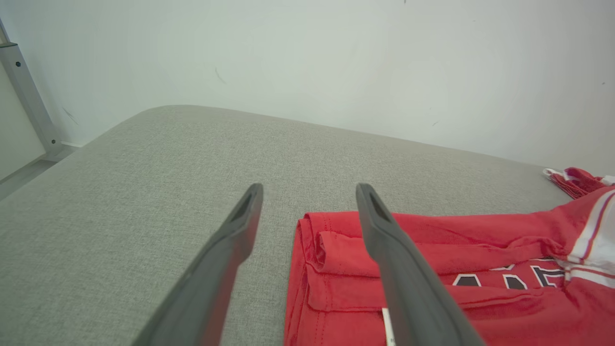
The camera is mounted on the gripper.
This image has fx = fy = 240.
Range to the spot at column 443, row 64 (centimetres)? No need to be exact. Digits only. 52
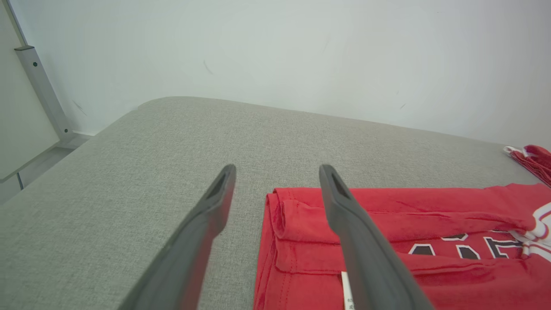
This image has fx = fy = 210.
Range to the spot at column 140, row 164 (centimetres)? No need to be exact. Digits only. 25
